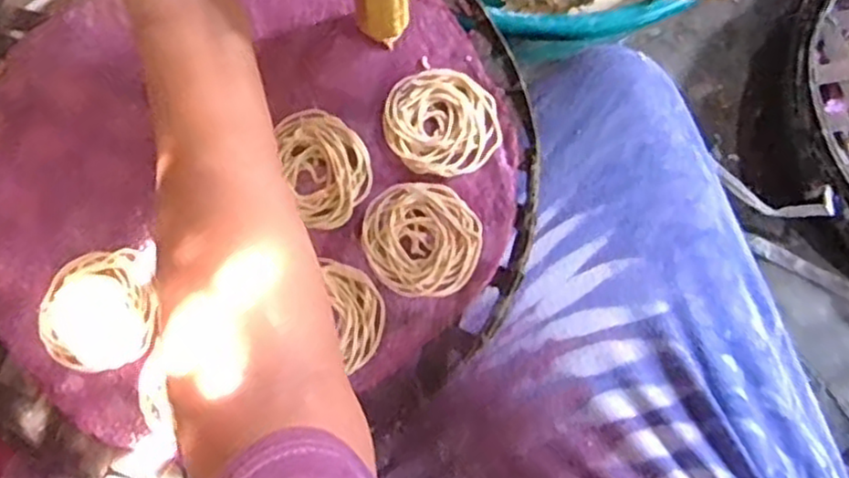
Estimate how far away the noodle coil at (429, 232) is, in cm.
46.3
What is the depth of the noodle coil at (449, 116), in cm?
47.5
